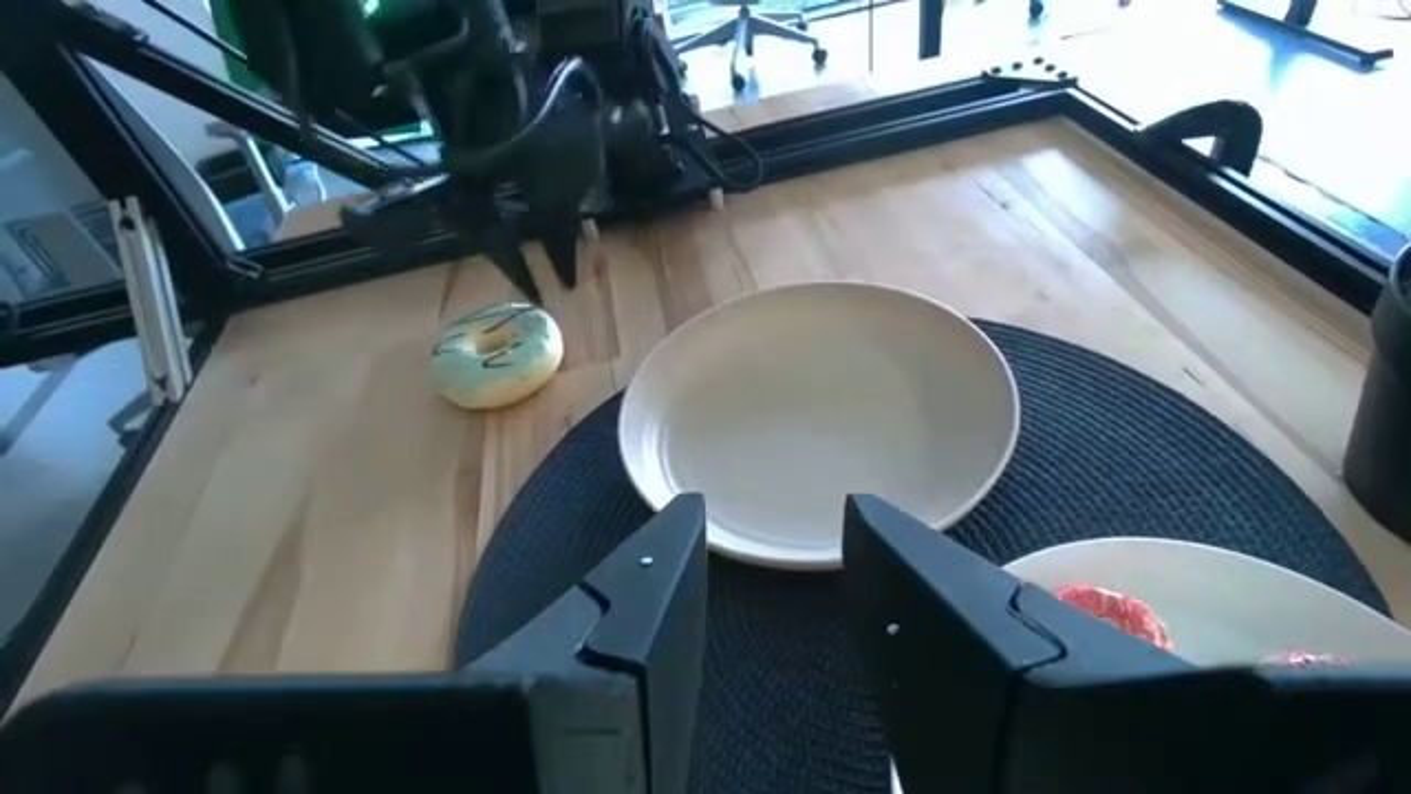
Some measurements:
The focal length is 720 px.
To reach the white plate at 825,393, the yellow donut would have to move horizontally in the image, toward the right.
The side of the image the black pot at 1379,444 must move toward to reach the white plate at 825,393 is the left.
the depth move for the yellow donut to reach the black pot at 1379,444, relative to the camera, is closer
